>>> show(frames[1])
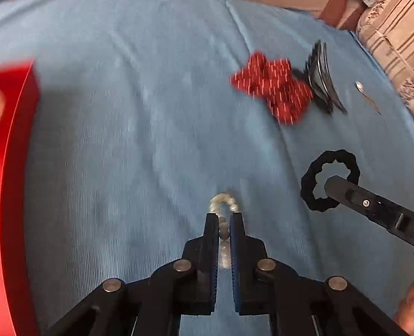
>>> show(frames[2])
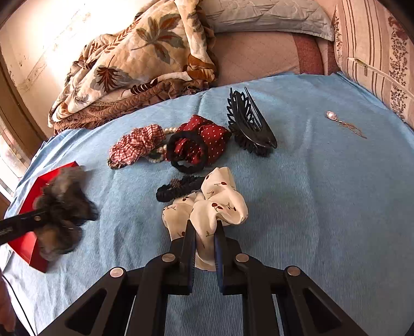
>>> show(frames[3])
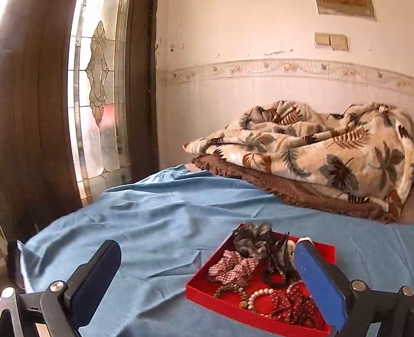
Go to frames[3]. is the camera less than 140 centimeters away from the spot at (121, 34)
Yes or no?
Yes
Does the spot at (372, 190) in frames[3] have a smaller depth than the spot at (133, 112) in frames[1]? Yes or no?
No
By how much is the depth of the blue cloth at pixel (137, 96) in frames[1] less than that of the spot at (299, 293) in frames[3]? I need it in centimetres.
5.3
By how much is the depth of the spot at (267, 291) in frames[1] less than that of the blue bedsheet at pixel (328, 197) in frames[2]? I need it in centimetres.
7.2
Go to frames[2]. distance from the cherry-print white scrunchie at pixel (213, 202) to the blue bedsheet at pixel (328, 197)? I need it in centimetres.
12.5
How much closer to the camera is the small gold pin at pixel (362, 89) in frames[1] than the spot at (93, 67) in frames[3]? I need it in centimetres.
49.4
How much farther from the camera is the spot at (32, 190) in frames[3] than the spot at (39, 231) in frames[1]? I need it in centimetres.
52.3
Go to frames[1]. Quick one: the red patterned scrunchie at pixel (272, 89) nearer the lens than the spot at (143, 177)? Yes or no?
No
